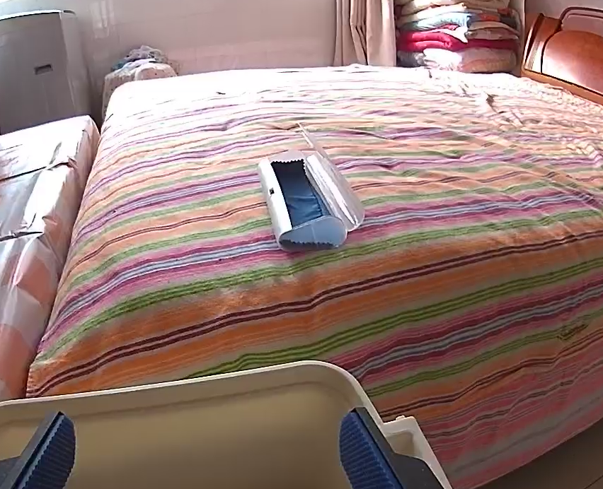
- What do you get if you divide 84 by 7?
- Dividing 84 by 7 gives 12.
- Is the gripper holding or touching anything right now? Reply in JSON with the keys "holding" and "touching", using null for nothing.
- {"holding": null, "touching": null}
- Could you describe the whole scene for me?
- A bed with a colourful striped cover fills most of the view, and an open white case with a dark blue lining lies on it. Folded bedding is stacked at the back near a curtain and a wooden headboard. In the foreground, a cream plastic container sits between the gripper's two dark blue ridged fingertips.
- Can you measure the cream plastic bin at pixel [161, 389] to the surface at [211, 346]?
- approx. 6.8cm
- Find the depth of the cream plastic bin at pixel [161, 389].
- approx. 20.4cm
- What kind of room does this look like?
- A bedroom
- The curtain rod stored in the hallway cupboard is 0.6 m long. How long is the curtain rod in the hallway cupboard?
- The curtain rod is 0.6 m long.
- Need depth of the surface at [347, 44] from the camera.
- approx. 260.8cm
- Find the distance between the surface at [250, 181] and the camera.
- approx. 45.6cm
